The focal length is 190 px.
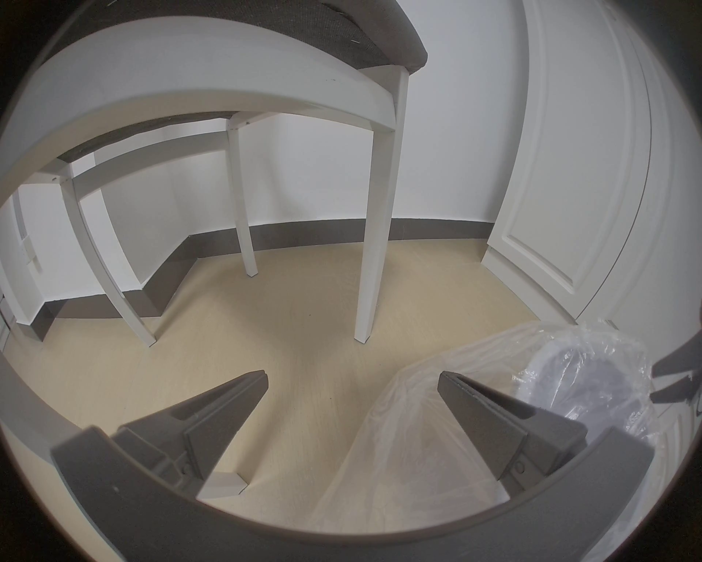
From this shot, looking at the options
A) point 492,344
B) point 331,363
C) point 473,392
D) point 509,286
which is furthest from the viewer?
point 509,286

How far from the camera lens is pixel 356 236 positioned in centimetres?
68.9

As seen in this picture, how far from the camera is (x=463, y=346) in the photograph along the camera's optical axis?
0.37 meters

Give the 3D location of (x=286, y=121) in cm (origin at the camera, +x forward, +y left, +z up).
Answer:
(41.2, 18.0, 44.5)

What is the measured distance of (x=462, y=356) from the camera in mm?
349

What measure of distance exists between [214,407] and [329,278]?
18.83 inches

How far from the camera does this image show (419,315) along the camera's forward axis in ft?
1.44

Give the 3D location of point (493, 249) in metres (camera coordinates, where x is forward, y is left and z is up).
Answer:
(0.588, -0.521, 0.117)

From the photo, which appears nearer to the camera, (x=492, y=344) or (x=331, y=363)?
(x=331, y=363)

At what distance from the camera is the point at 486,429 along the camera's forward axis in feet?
0.17

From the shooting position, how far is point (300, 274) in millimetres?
534

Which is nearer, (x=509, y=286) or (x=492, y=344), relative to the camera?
(x=492, y=344)

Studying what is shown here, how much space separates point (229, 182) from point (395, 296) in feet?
1.62

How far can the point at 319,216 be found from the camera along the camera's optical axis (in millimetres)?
617

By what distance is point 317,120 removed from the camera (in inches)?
16.99

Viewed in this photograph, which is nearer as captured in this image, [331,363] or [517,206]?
[331,363]

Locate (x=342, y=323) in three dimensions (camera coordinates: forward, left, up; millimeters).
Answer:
(408, 18, -92)

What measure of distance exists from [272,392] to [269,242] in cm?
49.4

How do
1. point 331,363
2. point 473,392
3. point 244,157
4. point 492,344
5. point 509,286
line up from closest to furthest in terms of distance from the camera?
point 473,392 → point 331,363 → point 492,344 → point 244,157 → point 509,286

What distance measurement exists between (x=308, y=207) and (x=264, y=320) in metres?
0.39

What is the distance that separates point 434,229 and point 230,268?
79.1 centimetres

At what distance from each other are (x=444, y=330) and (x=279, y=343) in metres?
0.36

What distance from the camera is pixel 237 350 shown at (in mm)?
331
